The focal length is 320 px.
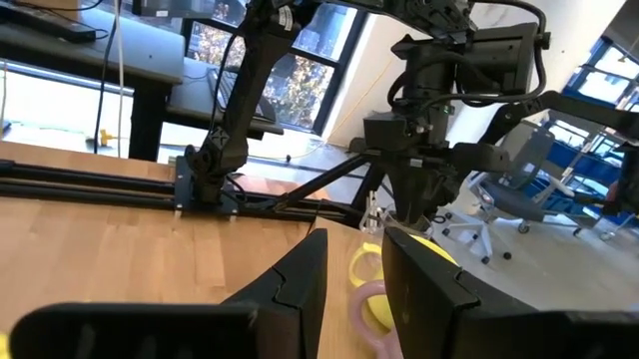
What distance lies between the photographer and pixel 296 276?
68 millimetres

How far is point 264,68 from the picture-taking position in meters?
0.524

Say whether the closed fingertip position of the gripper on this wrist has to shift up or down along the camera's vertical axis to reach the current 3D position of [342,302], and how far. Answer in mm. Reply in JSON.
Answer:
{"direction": "down", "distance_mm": 126}

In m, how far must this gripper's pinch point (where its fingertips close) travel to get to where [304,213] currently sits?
0.672

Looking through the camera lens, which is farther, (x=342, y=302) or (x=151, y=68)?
(x=151, y=68)

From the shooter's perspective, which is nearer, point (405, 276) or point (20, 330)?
point (20, 330)

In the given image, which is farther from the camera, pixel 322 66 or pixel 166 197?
pixel 322 66

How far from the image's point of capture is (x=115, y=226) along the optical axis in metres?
0.552

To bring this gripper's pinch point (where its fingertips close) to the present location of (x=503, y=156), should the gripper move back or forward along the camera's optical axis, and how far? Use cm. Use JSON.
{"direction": "forward", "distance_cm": 23.6}

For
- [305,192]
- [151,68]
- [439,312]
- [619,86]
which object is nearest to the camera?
[439,312]

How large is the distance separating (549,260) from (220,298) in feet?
11.894

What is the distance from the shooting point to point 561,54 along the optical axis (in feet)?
8.820

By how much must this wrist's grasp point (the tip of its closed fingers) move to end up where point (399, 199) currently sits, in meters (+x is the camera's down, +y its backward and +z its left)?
(0.003, -0.294, -0.086)

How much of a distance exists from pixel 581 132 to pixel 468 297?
13.344 feet

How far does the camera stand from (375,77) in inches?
128.82

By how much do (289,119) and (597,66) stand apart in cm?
369.2

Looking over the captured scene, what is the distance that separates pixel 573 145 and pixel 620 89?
1479 millimetres

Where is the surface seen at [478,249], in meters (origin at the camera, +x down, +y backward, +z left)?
(0.591, -2.821, -1.370)

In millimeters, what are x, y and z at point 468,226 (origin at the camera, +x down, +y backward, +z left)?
(419, -3039, -1380)

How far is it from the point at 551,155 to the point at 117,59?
3.755 metres

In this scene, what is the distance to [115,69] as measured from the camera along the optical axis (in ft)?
2.655

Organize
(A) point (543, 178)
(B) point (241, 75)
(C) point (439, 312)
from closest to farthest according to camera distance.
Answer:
(C) point (439, 312)
(B) point (241, 75)
(A) point (543, 178)

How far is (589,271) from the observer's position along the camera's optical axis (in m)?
3.296

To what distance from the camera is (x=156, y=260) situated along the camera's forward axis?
52.3 centimetres

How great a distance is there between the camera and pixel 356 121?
3.484 metres

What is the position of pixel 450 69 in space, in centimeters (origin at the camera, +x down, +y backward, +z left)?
(-13.0, -37.0, -14.7)

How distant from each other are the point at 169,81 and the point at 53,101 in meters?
2.065
